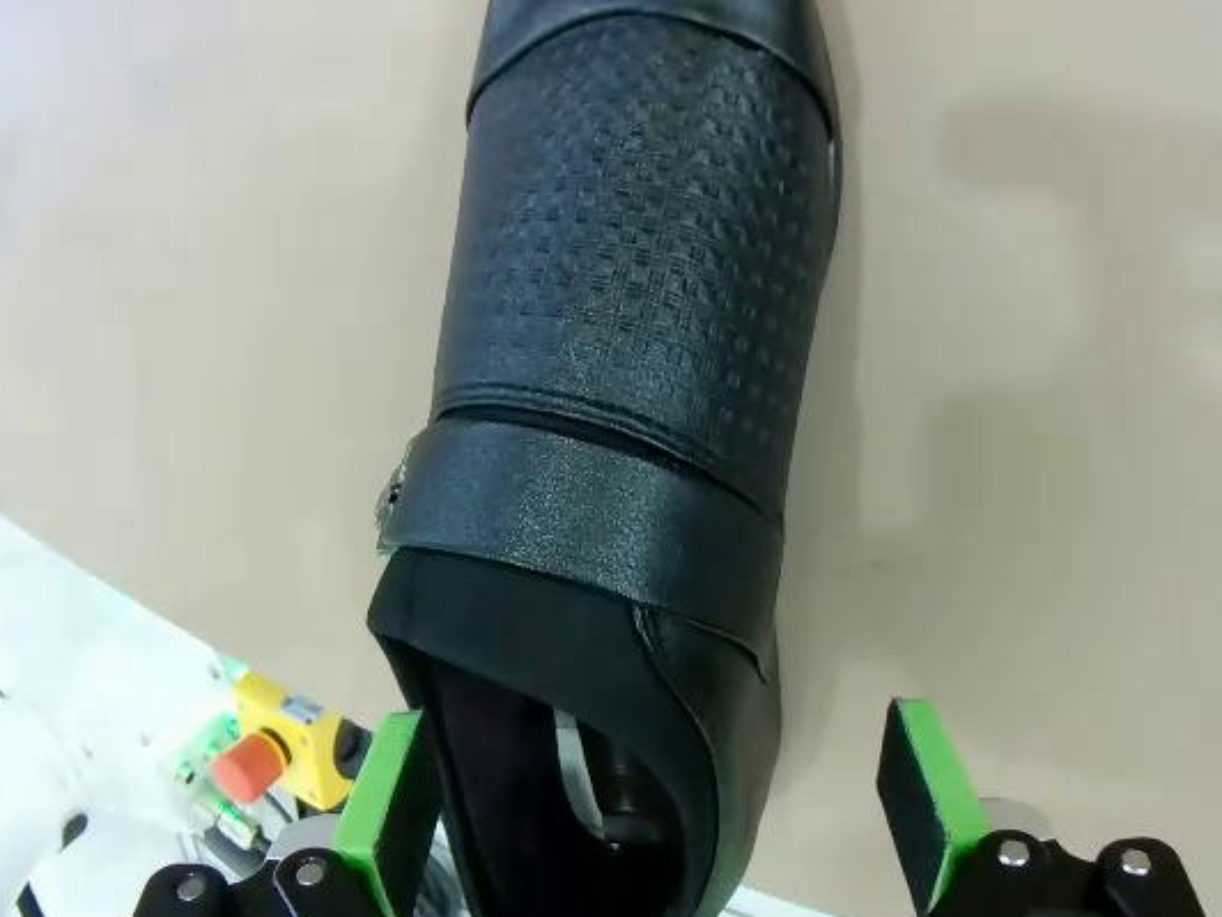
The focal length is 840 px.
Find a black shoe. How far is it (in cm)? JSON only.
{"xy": [605, 380], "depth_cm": 13.2}
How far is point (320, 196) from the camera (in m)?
0.229
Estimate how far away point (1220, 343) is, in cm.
15.2
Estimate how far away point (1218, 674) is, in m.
0.175
